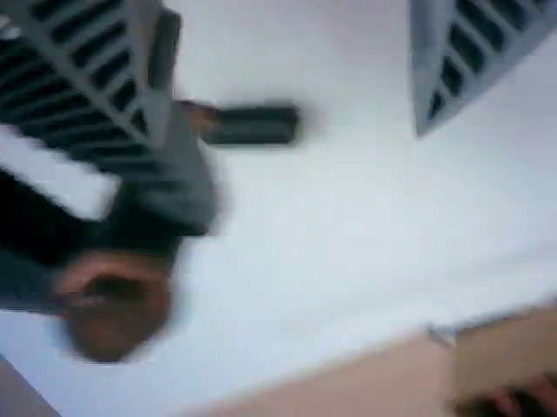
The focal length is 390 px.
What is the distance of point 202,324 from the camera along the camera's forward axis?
0.950 ft

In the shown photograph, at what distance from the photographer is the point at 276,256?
0.32m

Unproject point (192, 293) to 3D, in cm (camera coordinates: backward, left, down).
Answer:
(-29.8, 5.7, 6.8)

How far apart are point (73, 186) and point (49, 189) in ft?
0.06

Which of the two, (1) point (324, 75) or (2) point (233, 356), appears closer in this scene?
(2) point (233, 356)

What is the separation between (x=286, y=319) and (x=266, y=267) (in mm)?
43

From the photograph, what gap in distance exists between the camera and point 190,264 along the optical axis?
0.31m

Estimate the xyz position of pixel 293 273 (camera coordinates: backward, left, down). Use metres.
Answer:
(-0.316, -0.020, 0.056)

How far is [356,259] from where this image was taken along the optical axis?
329mm

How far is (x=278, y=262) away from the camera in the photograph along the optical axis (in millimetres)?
318

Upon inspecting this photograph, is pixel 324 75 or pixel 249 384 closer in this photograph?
pixel 249 384

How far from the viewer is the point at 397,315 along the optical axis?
0.31m

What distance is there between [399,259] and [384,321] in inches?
2.16

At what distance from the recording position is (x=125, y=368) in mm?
273

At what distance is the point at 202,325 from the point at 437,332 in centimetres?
18.2

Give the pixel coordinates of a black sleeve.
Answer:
(253,126)

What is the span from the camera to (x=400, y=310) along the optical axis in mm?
315
